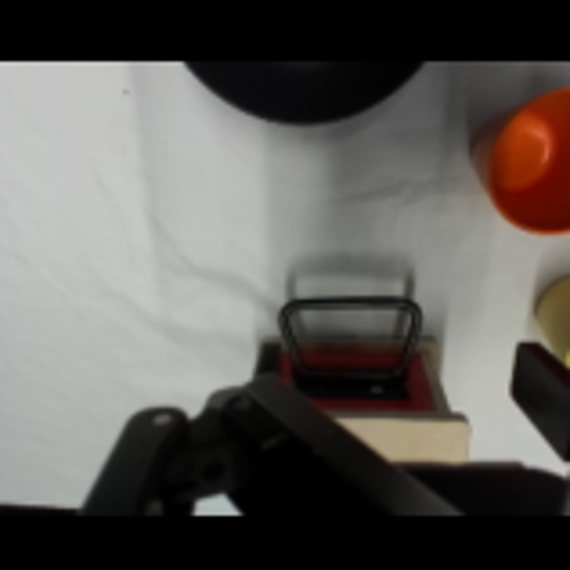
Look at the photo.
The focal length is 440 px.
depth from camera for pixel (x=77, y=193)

Pixel (x=77, y=193) sits about 0.367 meters away.

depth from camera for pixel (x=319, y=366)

Pixel (x=319, y=366) sits about 0.338 meters away.

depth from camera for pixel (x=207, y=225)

Pixel (x=207, y=225) sits about 0.361 meters away.

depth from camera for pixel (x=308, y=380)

Pixel (x=308, y=380) sits about 0.324 meters away.

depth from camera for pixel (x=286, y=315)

Pixel (x=286, y=315) sits about 0.319 meters away.

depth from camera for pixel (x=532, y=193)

Pixel (x=532, y=193) sits about 0.301 meters away.

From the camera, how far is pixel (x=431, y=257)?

It's roughly 0.344 meters from the lens.

